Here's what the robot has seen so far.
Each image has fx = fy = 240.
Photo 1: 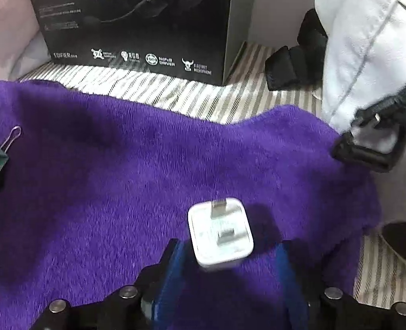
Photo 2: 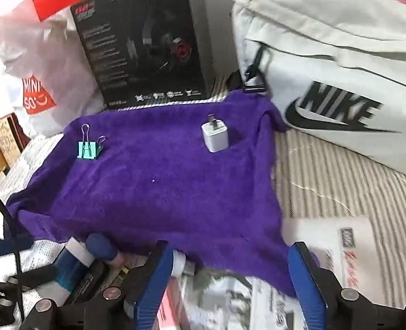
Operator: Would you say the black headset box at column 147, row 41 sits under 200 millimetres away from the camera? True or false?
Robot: false
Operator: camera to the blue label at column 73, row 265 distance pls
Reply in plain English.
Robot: From the lens, the blue label at column 73, row 265 is about 205 millimetres away.
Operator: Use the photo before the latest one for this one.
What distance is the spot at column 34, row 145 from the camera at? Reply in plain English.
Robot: The depth of the spot at column 34, row 145 is 164 millimetres.
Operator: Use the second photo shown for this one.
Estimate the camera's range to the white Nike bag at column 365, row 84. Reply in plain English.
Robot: The white Nike bag at column 365, row 84 appears at a camera distance of 203 millimetres.
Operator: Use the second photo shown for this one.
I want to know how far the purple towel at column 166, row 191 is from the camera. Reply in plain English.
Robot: The camera sees the purple towel at column 166, row 191 at a depth of 277 millimetres.
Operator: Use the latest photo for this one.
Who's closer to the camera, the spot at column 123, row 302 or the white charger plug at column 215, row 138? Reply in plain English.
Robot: In the comparison between the spot at column 123, row 302 and the white charger plug at column 215, row 138, the closer to the camera is the spot at column 123, row 302.
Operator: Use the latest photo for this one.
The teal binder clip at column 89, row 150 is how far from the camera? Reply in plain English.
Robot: The distance from the camera to the teal binder clip at column 89, row 150 is 351 millimetres.
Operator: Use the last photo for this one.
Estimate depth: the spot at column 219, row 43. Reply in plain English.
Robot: In camera coordinates, the spot at column 219, row 43 has a depth of 426 millimetres.
